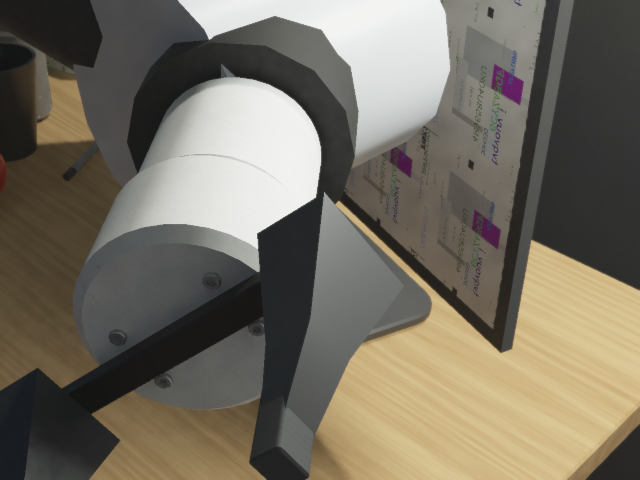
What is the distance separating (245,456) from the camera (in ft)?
2.077

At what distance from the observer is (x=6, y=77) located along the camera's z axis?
2.927ft

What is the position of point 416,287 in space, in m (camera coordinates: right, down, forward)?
(0.077, 0.038, 0.776)

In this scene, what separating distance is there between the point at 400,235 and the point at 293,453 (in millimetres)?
425

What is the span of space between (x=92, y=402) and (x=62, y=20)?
0.571 ft

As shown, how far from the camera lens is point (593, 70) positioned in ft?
3.485

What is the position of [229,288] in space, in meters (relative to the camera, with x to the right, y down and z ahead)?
(-0.024, 0.013, 0.253)

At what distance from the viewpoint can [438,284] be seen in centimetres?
58.1

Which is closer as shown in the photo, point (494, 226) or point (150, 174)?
point (150, 174)

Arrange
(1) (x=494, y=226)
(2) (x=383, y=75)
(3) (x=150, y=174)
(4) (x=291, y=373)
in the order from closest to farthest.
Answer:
1. (4) (x=291, y=373)
2. (3) (x=150, y=174)
3. (2) (x=383, y=75)
4. (1) (x=494, y=226)

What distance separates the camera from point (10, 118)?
0.919m

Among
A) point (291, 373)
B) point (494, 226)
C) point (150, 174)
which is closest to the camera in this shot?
point (291, 373)

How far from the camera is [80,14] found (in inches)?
14.77

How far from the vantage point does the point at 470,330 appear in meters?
0.749

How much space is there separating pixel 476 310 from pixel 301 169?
0.882 feet

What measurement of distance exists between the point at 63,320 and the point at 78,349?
3.8 cm

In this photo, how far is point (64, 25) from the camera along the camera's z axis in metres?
0.381

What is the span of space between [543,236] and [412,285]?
1.543ft

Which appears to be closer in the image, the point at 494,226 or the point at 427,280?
the point at 494,226

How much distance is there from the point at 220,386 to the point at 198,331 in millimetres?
25

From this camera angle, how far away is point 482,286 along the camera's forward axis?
53.9 cm

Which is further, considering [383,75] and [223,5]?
[383,75]

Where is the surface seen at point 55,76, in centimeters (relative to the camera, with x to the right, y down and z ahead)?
(-30.4, -18.8, 111.6)
